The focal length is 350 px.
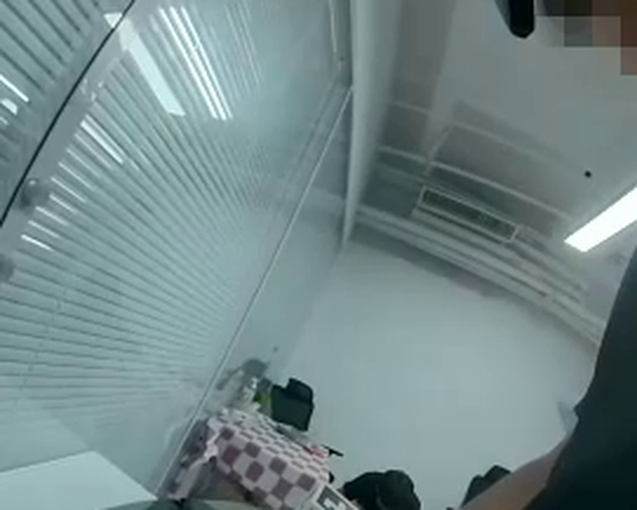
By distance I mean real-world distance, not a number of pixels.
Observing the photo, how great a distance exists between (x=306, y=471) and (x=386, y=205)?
133.99 inches

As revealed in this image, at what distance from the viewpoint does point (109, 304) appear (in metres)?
0.586

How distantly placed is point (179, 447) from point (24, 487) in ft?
3.766

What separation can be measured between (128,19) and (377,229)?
4.186 meters

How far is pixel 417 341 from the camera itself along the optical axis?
442.0 centimetres

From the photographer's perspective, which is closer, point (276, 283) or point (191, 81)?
point (191, 81)

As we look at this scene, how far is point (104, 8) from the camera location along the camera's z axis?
1.242 ft

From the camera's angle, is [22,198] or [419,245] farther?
[419,245]

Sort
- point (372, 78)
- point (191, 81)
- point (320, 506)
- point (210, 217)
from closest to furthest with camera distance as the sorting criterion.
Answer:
point (320, 506) < point (191, 81) < point (210, 217) < point (372, 78)

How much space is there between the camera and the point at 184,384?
1137mm

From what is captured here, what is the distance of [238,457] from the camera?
5.039ft

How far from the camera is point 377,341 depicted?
170.87 inches

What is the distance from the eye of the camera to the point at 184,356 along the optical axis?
105.0cm

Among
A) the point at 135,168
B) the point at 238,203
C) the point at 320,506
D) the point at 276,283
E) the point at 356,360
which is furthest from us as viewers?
the point at 356,360

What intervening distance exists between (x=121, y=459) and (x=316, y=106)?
1529mm

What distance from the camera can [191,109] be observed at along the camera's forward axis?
2.201ft

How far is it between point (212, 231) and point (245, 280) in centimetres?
47.7

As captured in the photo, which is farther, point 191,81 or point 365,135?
point 365,135

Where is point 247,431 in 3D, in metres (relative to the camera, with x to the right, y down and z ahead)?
(-0.330, 0.931, 1.718)

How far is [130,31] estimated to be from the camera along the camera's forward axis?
441mm

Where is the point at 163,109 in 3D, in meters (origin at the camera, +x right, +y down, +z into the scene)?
(-0.253, -0.269, 0.583)

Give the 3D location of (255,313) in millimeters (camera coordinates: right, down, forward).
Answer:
(-303, 287, 1736)

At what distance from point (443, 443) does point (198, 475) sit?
3.540 meters
